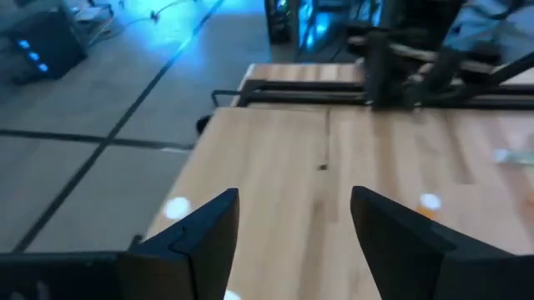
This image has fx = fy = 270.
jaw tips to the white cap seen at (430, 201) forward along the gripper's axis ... 27.1 cm
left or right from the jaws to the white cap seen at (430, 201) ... right
